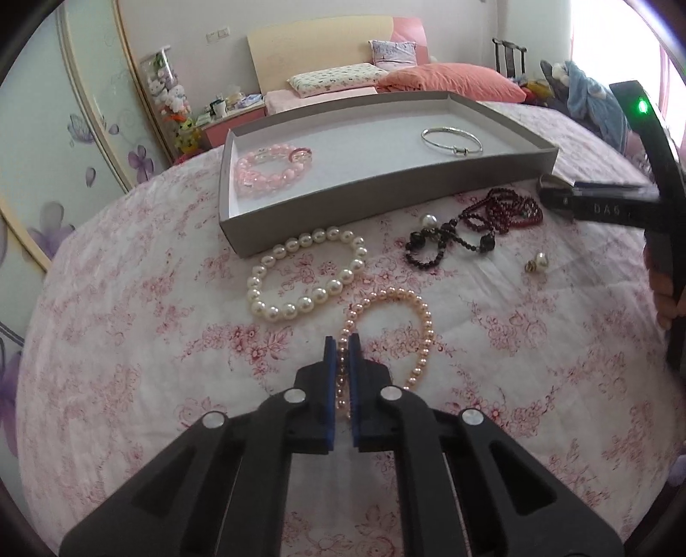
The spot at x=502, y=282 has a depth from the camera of 143 mm.
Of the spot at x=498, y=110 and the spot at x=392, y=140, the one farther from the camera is the spot at x=498, y=110.
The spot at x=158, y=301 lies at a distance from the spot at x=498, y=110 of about 568 mm.
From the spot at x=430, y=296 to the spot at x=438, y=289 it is 7 mm.
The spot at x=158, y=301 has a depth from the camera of 164 mm.
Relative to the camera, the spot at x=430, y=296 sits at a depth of 144 mm.
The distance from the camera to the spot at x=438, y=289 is 146 mm.
